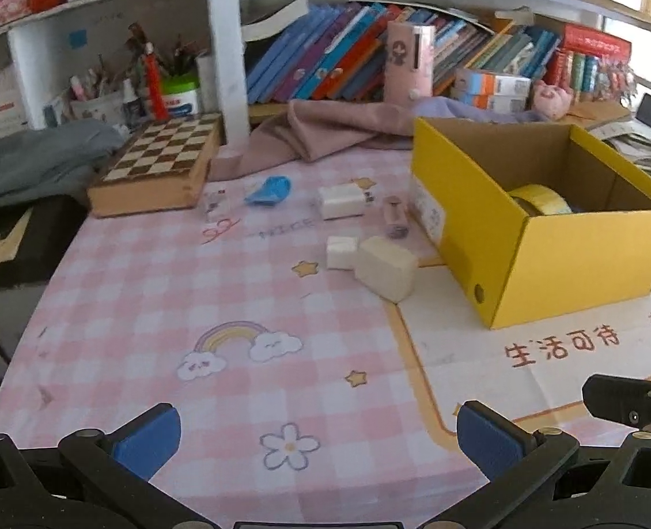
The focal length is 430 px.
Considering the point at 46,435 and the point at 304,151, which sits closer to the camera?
the point at 46,435

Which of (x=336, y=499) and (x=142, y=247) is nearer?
(x=336, y=499)

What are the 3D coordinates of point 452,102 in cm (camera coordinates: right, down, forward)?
(22.1, -28.6, 69.6)

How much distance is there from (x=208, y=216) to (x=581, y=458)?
486mm

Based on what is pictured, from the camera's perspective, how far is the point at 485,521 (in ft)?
0.189

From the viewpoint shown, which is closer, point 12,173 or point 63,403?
point 63,403

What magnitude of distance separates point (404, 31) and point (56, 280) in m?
0.629

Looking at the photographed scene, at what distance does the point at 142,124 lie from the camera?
77.4 cm

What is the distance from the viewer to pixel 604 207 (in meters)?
0.456

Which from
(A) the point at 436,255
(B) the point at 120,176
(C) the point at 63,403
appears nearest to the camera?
(C) the point at 63,403

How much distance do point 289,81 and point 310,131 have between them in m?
0.181

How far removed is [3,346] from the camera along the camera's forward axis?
0.991 metres

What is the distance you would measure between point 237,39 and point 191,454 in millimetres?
599

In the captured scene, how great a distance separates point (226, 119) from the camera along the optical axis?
68.5cm

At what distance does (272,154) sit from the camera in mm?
629

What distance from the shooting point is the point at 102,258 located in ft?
1.487

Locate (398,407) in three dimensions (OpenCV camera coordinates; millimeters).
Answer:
(54, 104, 300)

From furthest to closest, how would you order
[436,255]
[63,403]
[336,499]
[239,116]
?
[239,116] → [436,255] → [63,403] → [336,499]

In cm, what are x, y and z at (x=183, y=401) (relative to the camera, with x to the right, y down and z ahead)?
(-10.8, 10.3, 30.3)

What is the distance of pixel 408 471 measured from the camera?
25.8 cm

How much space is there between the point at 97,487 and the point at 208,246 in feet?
1.357

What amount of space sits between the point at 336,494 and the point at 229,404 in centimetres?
10.5

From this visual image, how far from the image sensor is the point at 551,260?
0.318 meters
